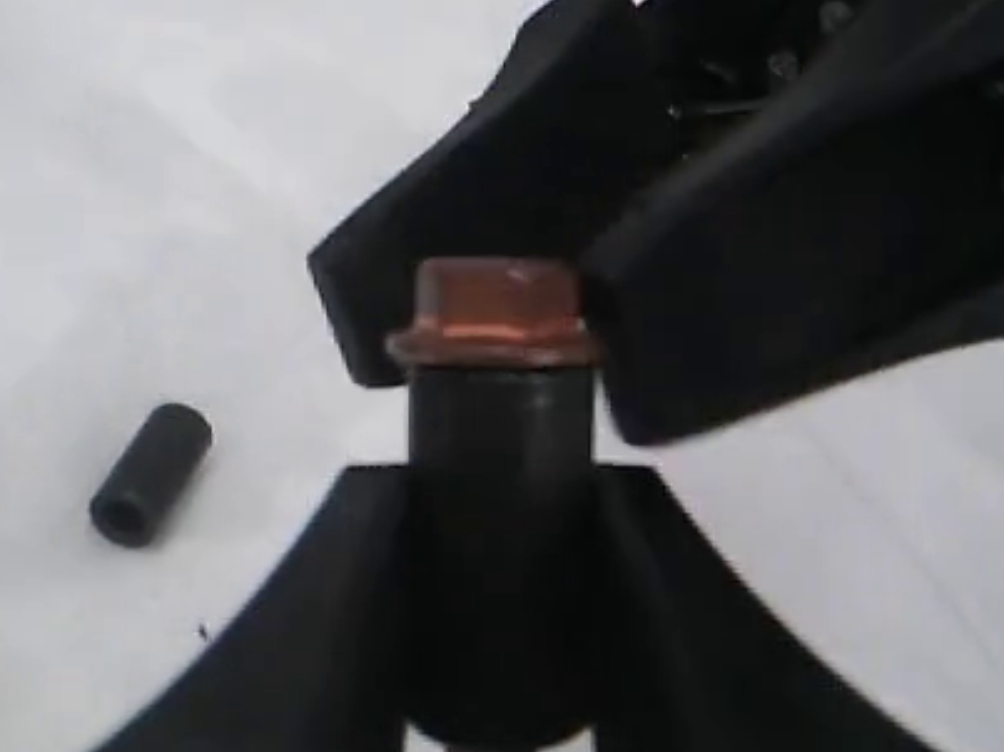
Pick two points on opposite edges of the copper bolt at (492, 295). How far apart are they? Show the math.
Actual span ≈ 1.0 cm
Edge pixels: (491, 366), (494, 257)
Span in pixels = √((494 − 491)² + (366 − 257)²) = 109 px
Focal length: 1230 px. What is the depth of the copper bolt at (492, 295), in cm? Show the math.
Distance from the camera = focal length × actual span / span in pixels = 1230 × 1.0 / 109 = 11.3 cm
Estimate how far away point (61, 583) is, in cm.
27.6
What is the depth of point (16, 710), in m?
0.25
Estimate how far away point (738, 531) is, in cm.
39.3
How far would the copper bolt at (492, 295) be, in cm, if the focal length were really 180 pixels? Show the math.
Distance from the camera = focal length × actual span / span in pixels = 180 × 1.0 / 109 = 1.7 cm
